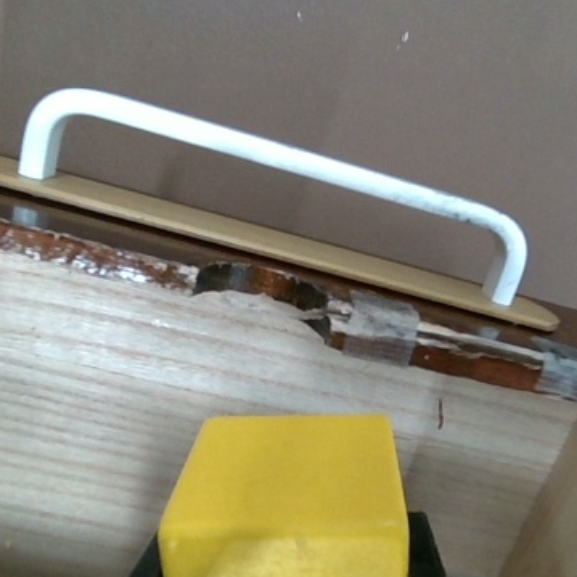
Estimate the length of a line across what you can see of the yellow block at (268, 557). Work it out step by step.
Real size ≈ 5.0 cm
Edge pixels: (161, 557), (407, 557)
Apparent size = 407 - 161 = 246 px
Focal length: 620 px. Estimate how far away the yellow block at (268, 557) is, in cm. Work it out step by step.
Distance from the camera = focal length × real size / apparent size = 620 × 5.0 / 246 = 12.6 cm
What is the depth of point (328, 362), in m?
0.250
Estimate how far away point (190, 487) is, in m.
0.136
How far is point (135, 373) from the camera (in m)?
0.246
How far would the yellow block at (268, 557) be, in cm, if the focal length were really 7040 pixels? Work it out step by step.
Distance from the camera = focal length × real size / apparent size = 7040 × 5.0 / 246 = 143.1 cm
